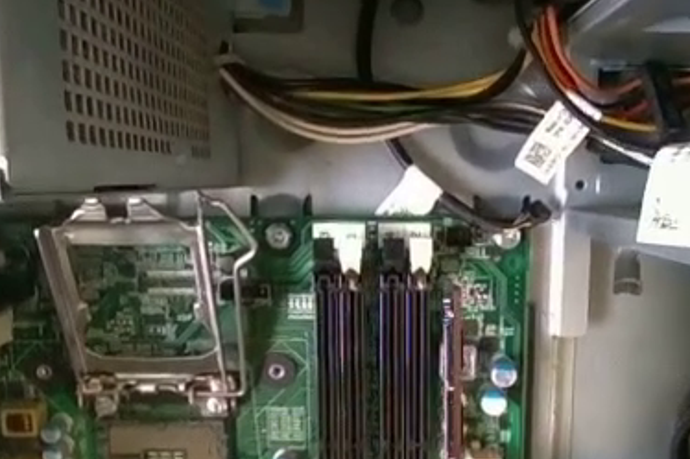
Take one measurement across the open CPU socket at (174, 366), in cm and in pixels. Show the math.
Real span ~ 5.3 cm
Edge pixels: (72, 366), (246, 366)
Span in pixels = 246 - 72 = 174 px
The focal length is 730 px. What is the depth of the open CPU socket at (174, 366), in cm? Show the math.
Depth = focal length * real span / span in pixels = 730 * 5.3 / 174 = 22.2 cm
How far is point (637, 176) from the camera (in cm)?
23.2
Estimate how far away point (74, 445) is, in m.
0.238
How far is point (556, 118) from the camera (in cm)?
19.8
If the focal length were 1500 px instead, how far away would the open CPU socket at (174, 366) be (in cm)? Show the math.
Depth = focal length * real span / span in pixels = 1500 * 5.3 / 174 = 45.7 cm
